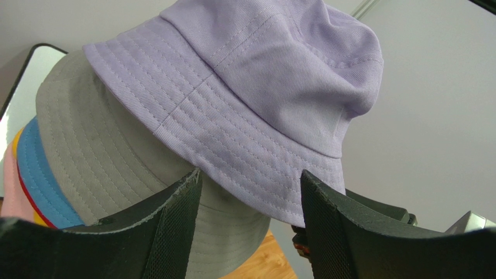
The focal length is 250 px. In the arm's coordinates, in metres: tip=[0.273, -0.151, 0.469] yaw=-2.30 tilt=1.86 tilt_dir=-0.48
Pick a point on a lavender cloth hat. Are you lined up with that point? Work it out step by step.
Lavender cloth hat: at (245, 76)
Where the gripper would land if lowered straight down: (239, 184)
Offset right in the image ≈ -0.034 m (measured parallel to the ground, though from here the point appears right of the landing spot)
Offset up in the image ≈ 0.035 m
Image right, in the arm's axes = (cos(yaw), sin(yaw)) = (cos(-2.30), sin(-2.30)) = (-0.666, -0.746)
Image up, in the arm's axes = (-sin(yaw), cos(yaw)) = (0.746, -0.666)
Move = offset right × image right + offset up × image up = -0.034 × (-0.666, -0.746) + 0.035 × (0.746, -0.666) = (0.049, 0.002) m
New position = tip + move = (0.273, -0.151) + (0.049, 0.002) = (0.322, -0.149) m
Length of the move = √(0.049² + 0.002²) = 0.049 m
Lined up (within 0.02 m)? 0.049 ≥ 0.02, so no
